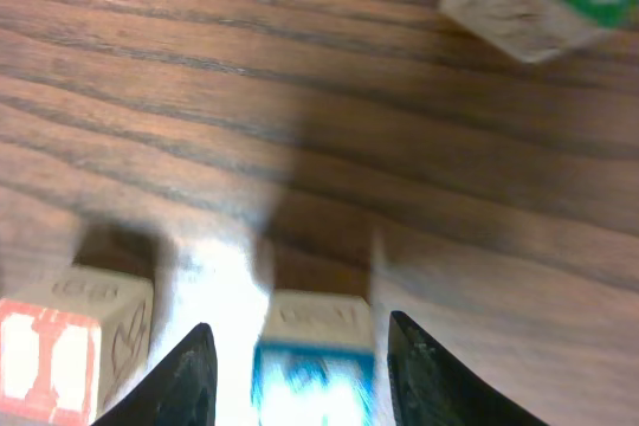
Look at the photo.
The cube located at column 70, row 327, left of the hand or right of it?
left
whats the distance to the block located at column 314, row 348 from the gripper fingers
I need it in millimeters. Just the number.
11
